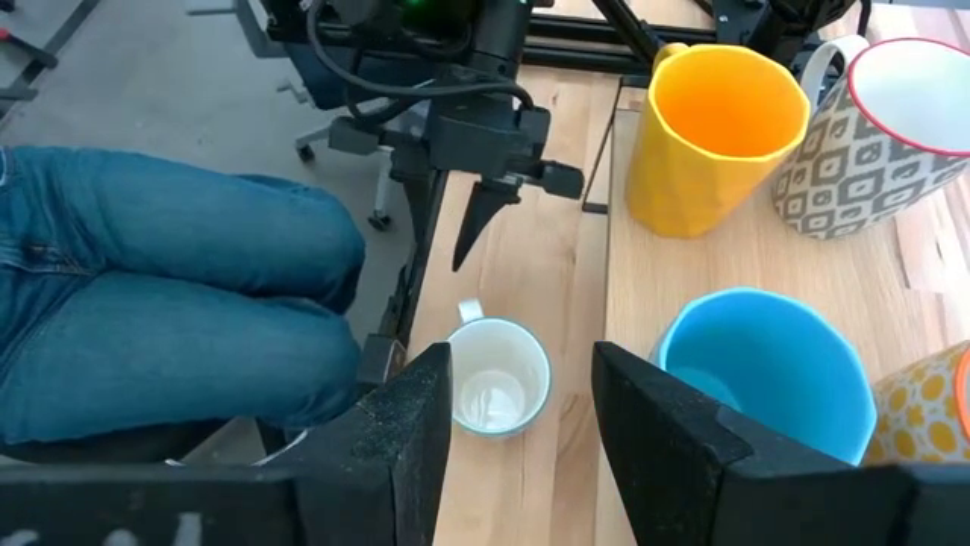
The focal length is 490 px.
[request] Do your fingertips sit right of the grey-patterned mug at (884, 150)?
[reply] No
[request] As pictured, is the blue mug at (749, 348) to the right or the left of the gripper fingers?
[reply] Right
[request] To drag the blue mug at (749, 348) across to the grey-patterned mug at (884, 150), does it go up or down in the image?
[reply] Up
